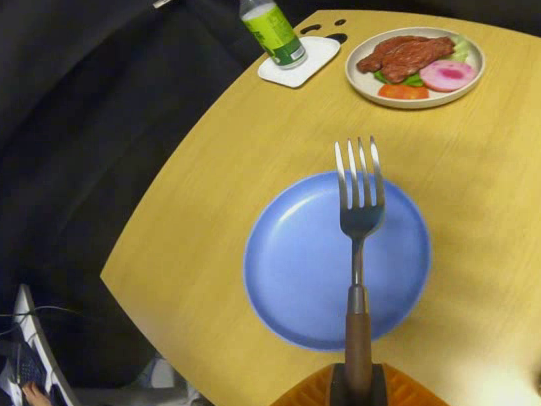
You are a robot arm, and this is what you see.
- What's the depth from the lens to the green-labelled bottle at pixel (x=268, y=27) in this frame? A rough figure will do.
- Depth: 46cm.
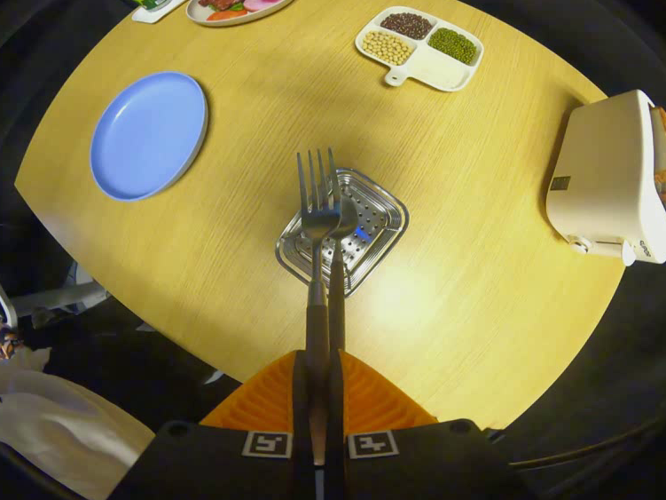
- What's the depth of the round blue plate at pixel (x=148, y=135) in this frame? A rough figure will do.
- Depth: 31cm.
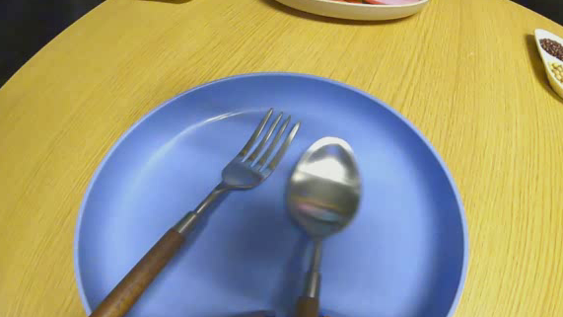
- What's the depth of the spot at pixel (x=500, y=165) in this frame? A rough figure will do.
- Depth: 19cm.
